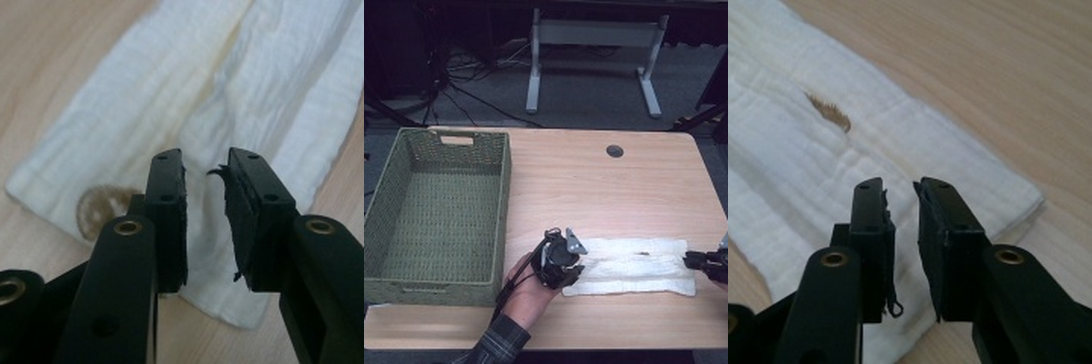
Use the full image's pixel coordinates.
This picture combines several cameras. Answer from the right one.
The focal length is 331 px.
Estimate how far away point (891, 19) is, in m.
0.239
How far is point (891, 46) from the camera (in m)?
0.224
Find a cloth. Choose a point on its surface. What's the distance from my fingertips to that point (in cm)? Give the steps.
Where the fingertips would meet: at (898, 201), depth ≈ 11.2 cm
Cloth: at (740, 120), depth ≈ 19.1 cm
Ahead = object depth - fingertip depth = 19.1 - 11.2 = 7.9 cm
Right of the fingertips ≈ -8.5 cm
Down from the fingertips ≈ -4.2 cm
Distance = √(ahead² + right² + down²) = √(7.9² + (-8.5)² + (-4.2)²) = 12.3 cm
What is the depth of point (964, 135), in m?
0.178
